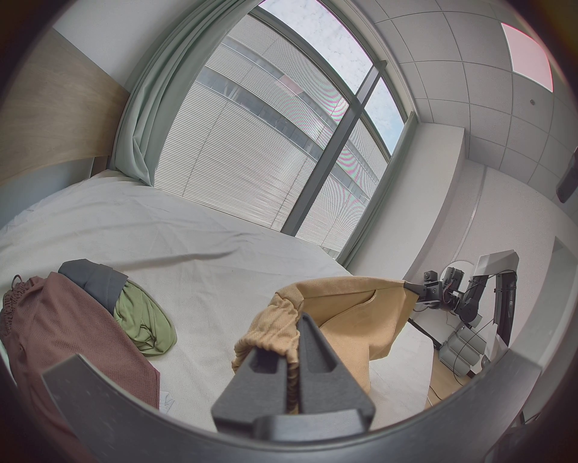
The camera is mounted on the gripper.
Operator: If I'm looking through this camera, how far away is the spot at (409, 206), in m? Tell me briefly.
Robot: It's 1.70 m away.
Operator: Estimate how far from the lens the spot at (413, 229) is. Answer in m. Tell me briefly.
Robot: Estimated at 1.62 m.
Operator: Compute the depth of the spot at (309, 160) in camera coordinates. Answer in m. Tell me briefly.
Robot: Around 1.42 m.
